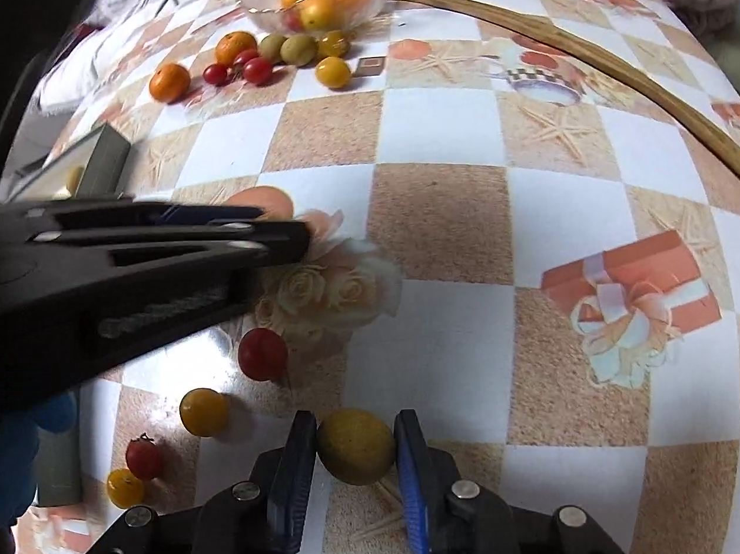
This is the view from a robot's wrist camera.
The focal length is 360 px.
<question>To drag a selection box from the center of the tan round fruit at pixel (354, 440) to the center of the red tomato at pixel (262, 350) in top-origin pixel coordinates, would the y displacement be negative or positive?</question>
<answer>negative</answer>
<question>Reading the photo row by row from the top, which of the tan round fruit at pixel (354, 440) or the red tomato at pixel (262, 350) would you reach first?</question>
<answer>the red tomato</answer>
